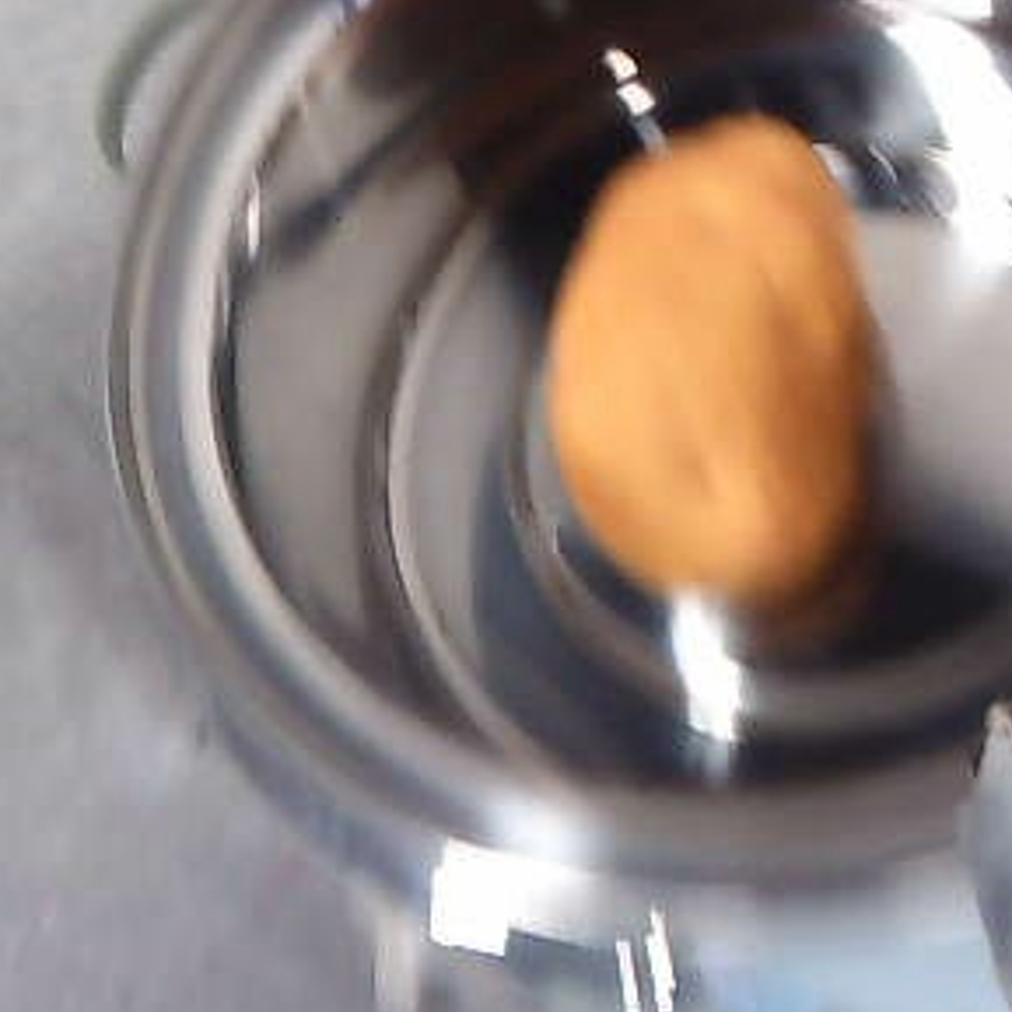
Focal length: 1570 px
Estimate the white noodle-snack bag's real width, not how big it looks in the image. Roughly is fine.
white noodle-snack bag not visible

